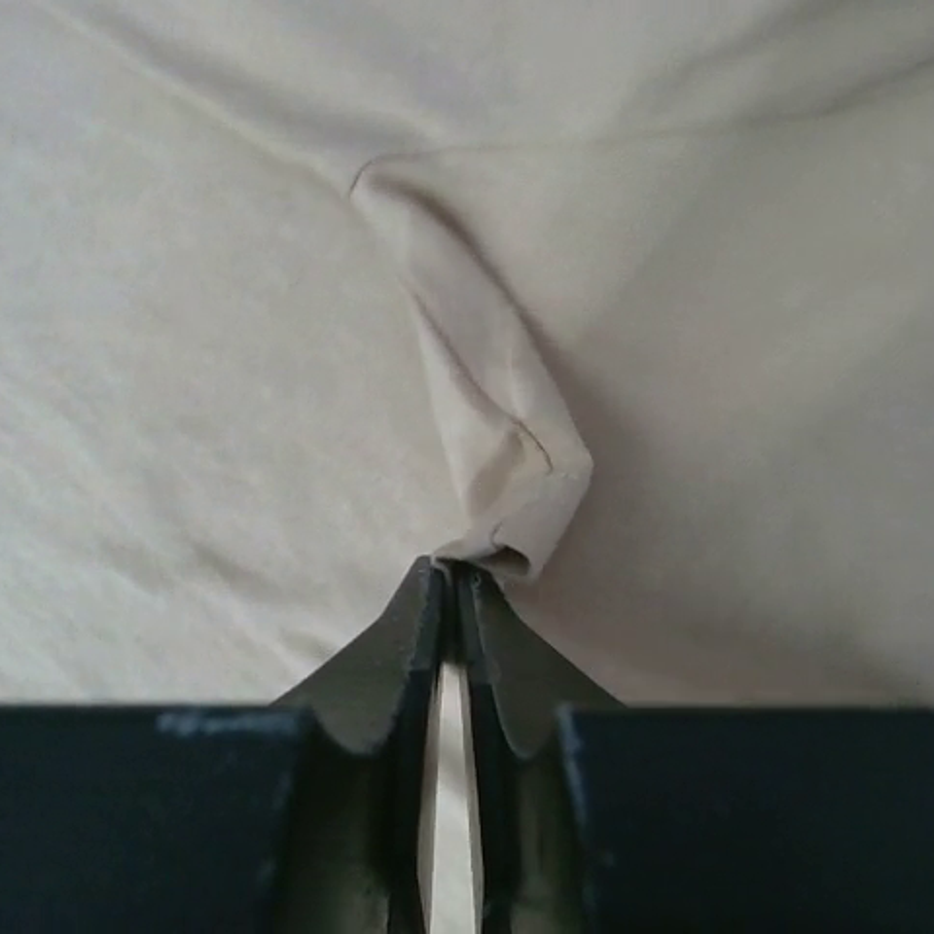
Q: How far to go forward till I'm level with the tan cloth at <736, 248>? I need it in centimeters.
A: Around 4.3cm forward.
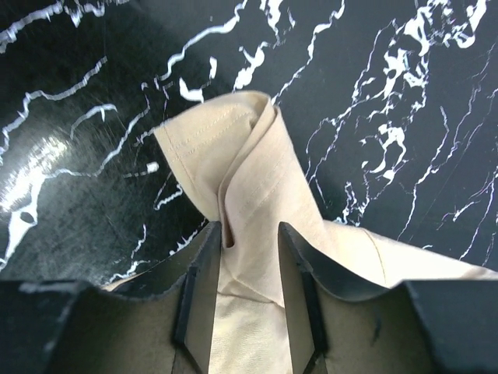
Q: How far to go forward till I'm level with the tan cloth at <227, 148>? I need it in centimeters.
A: Around 4.5cm forward.
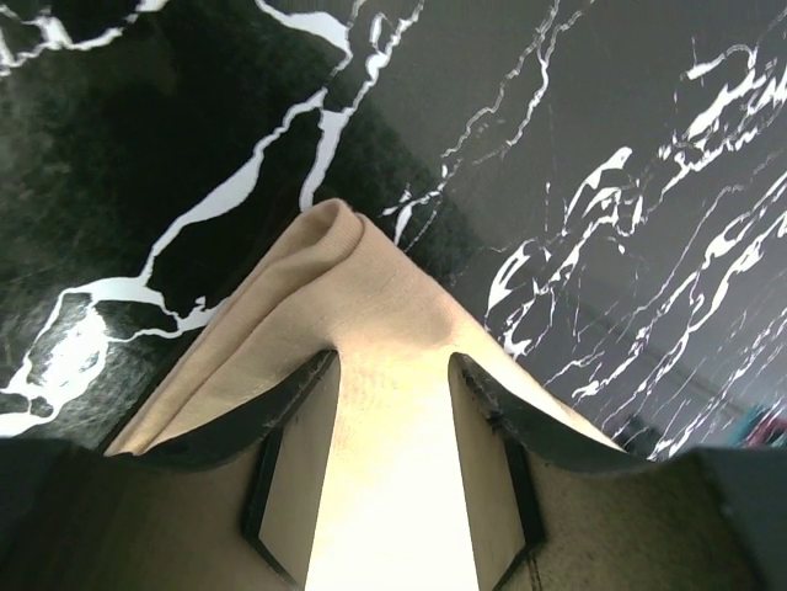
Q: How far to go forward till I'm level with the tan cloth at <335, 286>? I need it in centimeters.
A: Around 0.7cm forward.
